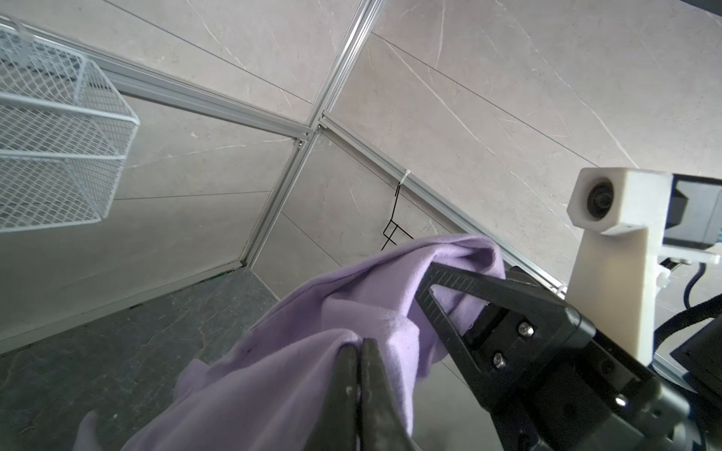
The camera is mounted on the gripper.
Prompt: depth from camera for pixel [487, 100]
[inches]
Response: Roughly 20.5 inches from the viewpoint.

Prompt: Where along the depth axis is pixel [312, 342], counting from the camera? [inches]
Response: That's 3.6 inches.

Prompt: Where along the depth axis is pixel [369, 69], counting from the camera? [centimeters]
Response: 60.8 centimeters from the camera.

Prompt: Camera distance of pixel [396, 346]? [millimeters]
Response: 99 millimeters from the camera.

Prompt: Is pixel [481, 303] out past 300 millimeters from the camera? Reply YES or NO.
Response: NO

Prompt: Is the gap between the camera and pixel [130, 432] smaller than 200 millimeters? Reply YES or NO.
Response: NO

